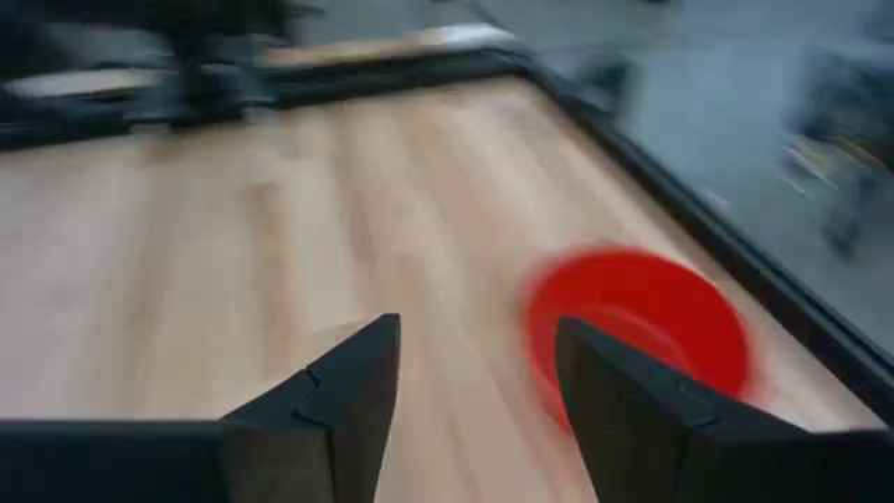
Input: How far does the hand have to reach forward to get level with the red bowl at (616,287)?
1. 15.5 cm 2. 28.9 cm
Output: 1
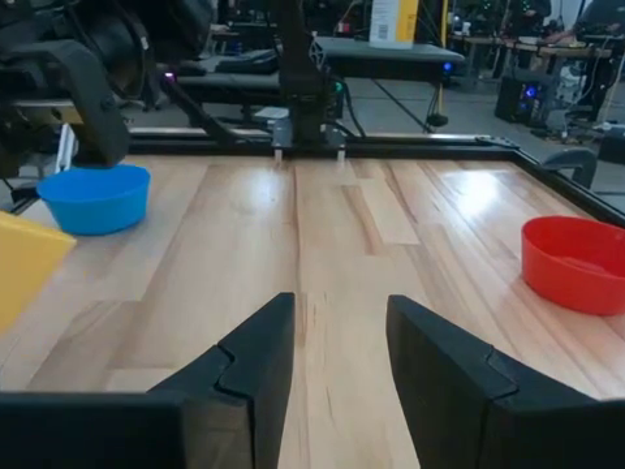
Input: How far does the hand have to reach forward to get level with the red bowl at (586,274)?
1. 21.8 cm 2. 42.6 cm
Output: 1
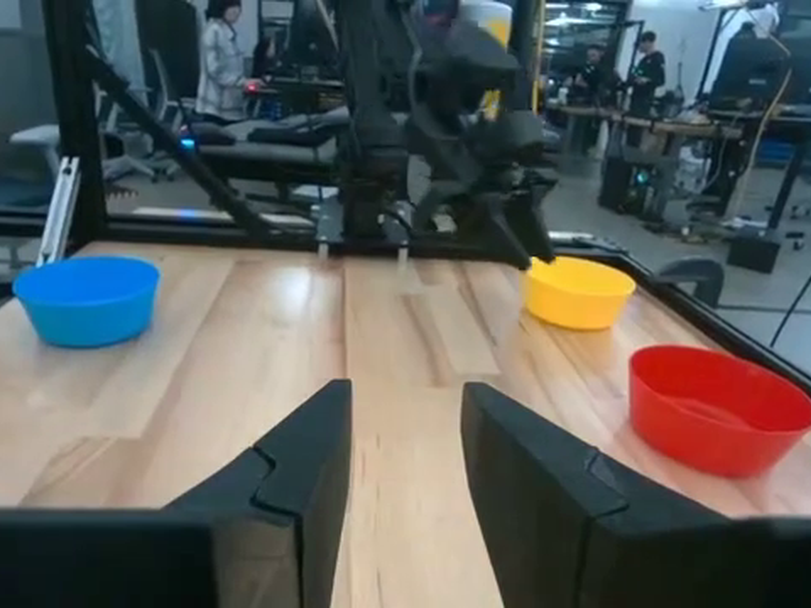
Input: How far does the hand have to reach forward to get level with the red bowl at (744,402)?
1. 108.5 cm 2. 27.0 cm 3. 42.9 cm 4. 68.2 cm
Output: 2
